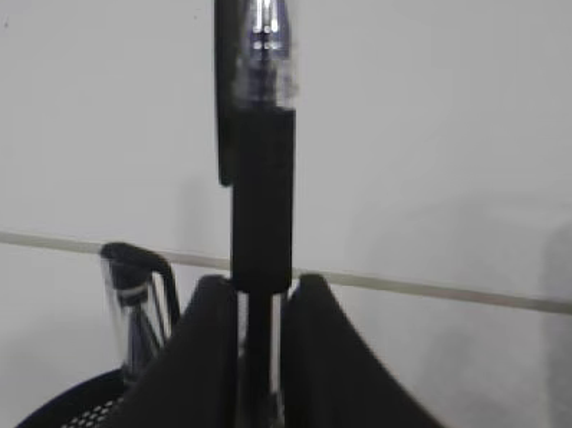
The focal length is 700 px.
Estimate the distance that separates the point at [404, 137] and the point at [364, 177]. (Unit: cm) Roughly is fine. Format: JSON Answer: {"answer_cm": 4}
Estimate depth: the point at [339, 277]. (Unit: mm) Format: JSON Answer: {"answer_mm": 305}
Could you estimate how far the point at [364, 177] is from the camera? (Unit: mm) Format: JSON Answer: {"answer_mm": 347}
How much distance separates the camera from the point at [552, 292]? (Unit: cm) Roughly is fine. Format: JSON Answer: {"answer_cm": 30}
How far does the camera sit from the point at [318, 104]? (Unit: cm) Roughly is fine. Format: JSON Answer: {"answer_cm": 39}
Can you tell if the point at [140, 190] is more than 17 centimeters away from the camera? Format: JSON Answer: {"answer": true}
